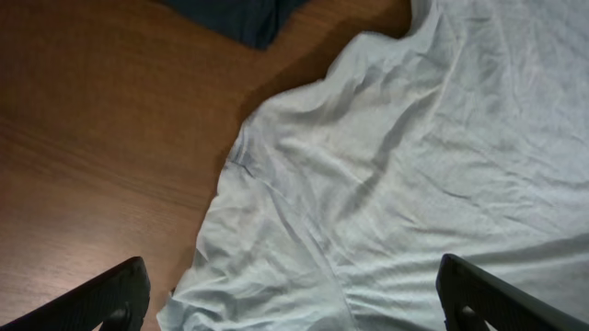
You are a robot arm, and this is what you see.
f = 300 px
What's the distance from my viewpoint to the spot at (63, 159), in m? approximately 0.266 meters
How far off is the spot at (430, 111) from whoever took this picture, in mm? approximately 266 millimeters
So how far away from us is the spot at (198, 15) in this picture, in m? approximately 0.220 meters
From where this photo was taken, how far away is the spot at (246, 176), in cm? approximately 27.1 centimeters
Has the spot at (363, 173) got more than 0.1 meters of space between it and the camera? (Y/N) Y
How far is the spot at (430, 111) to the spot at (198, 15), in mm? approximately 208 millimeters
